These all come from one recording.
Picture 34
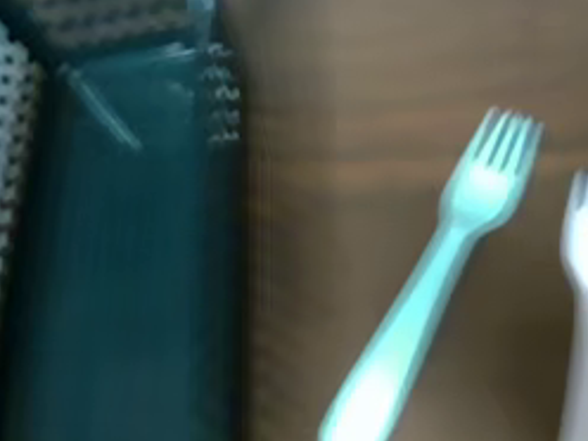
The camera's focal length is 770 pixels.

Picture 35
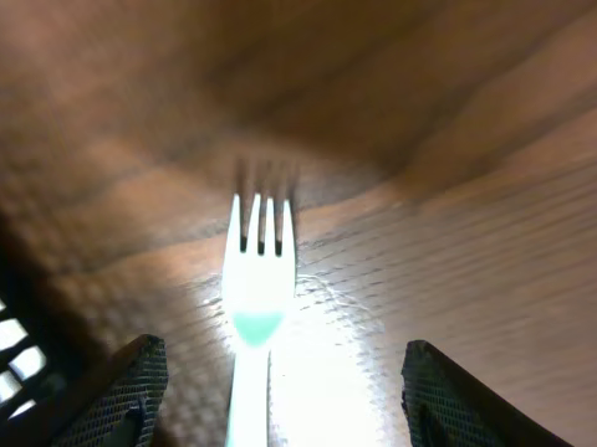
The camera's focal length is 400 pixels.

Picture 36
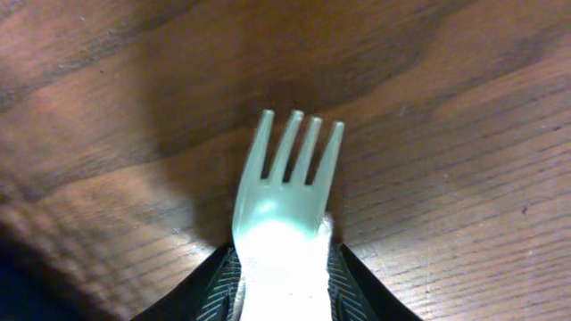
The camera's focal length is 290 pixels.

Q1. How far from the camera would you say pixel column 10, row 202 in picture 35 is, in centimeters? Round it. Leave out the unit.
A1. 14

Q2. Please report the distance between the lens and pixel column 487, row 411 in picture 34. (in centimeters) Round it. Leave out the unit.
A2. 28

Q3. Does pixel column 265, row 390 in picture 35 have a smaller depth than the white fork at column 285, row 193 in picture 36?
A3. No.

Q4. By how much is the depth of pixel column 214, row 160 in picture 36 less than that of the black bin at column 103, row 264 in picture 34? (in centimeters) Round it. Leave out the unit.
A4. 27

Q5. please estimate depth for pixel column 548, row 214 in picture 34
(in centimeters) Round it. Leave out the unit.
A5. 31

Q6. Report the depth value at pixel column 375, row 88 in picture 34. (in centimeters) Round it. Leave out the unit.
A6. 36

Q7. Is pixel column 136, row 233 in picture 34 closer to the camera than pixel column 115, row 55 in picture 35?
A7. No.

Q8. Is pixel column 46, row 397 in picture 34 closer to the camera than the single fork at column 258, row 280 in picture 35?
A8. No.

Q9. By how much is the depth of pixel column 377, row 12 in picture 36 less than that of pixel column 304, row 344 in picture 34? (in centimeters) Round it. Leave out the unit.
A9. 24

